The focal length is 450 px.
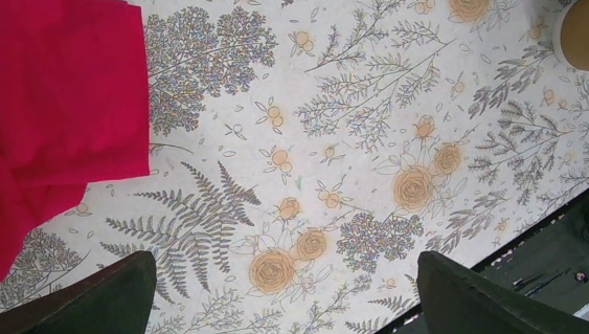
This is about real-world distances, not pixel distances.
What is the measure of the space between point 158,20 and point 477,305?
301mm

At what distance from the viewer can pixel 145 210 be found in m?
0.35

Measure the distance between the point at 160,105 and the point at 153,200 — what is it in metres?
0.07

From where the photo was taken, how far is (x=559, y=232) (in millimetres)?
461

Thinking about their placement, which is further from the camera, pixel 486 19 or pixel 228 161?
pixel 486 19

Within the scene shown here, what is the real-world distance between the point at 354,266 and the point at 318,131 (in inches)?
5.05

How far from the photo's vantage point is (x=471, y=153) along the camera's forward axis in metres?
0.42

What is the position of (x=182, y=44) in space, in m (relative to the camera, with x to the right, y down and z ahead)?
(-0.082, -0.089, 0.336)

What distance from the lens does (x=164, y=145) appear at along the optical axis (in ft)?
1.13

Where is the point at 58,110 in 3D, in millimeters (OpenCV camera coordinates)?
(-162, -38, 310)

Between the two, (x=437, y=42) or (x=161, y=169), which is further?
(x=437, y=42)

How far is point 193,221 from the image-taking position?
0.36 m

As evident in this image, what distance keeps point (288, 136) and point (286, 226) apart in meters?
0.08

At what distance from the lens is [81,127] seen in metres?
0.32

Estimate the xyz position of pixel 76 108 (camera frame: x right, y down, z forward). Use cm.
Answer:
(-15.1, -4.0, 31.3)

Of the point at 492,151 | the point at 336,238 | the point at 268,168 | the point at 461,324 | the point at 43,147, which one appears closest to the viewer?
the point at 461,324

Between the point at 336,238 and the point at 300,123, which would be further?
the point at 336,238

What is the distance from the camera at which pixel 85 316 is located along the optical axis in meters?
0.10

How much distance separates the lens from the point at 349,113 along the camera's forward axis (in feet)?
1.25

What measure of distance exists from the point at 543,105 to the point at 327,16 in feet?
0.75

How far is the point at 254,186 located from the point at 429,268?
0.800 feet

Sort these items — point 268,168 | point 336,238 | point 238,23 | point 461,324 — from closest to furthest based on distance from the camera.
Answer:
point 461,324 < point 238,23 < point 268,168 < point 336,238

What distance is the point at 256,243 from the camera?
1.237 ft
